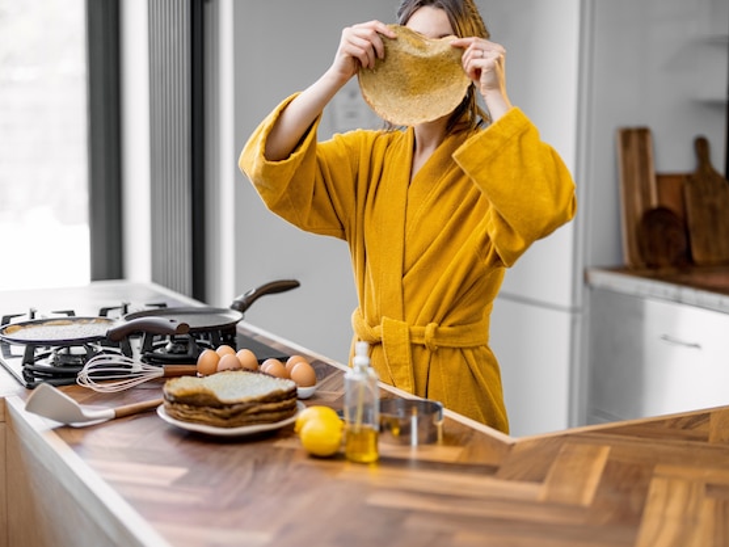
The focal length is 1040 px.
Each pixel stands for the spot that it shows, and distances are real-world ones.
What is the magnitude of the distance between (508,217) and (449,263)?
0.91 feet

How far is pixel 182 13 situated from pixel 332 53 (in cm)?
51

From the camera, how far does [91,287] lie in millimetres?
3150

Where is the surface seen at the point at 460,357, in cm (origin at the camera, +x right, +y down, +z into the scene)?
(19, 17, 204)

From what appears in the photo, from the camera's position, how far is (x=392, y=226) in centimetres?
208

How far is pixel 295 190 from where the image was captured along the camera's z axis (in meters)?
2.07

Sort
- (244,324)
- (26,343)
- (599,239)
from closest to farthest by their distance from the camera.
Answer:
(26,343), (244,324), (599,239)

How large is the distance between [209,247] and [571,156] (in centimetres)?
126

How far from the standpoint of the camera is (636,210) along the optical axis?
3473 mm

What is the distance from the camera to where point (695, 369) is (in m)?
3.10

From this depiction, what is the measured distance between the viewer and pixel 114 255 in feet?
12.5

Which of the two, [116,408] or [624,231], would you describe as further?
[624,231]

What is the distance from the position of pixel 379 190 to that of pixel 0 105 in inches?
76.7

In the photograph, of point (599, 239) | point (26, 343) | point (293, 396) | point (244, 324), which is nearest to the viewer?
point (293, 396)

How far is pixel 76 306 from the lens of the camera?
9.17 ft

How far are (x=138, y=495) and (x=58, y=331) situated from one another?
0.80 m

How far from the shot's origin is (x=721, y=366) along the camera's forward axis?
3.00 metres

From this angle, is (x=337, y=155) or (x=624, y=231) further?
(x=624, y=231)

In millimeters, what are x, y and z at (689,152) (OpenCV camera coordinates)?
(1119, -416, 3572)

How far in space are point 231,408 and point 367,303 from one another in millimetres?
634

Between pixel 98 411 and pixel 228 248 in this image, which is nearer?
pixel 98 411

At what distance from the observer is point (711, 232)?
3.56 m

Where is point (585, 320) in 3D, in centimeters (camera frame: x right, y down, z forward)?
(73, 16, 344)
